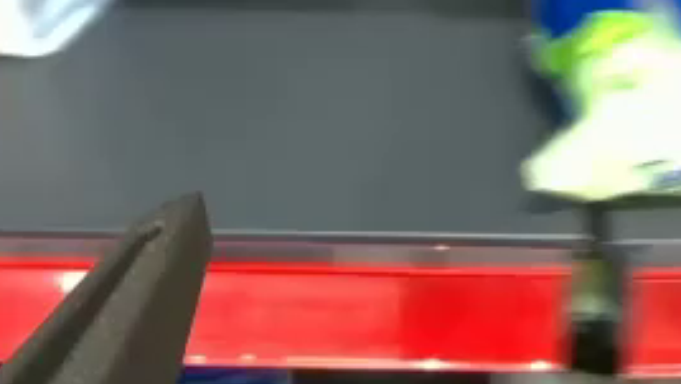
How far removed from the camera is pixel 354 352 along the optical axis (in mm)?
292

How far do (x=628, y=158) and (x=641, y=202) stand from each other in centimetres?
2.6

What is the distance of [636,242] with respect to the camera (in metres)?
0.28

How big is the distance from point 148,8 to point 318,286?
0.18m

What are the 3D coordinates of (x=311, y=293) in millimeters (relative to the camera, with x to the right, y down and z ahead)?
(-9, 35, 289)

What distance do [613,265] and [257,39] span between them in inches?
7.30

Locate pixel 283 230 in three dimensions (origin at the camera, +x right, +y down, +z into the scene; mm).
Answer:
(-19, 14, 297)

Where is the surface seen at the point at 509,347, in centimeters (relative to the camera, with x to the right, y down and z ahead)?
(6.0, 5.5, 28.8)

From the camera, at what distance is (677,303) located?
27.4 cm

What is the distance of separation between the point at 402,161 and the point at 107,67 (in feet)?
0.45

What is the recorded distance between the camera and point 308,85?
354mm

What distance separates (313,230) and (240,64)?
0.336ft

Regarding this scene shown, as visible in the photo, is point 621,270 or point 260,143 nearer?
point 621,270

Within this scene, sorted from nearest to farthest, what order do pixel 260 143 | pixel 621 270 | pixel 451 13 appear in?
pixel 621 270 → pixel 260 143 → pixel 451 13

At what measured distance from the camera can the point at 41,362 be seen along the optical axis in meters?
0.10

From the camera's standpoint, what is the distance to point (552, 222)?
28.7 cm

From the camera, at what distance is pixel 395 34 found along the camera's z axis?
37.4 centimetres

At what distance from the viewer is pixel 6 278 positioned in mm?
299

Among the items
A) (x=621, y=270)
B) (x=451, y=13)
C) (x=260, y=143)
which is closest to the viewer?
(x=621, y=270)

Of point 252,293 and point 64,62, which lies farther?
point 64,62

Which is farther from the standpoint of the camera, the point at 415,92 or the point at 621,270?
the point at 415,92

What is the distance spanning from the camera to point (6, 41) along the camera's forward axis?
1.219 feet

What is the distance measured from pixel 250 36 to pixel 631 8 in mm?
165
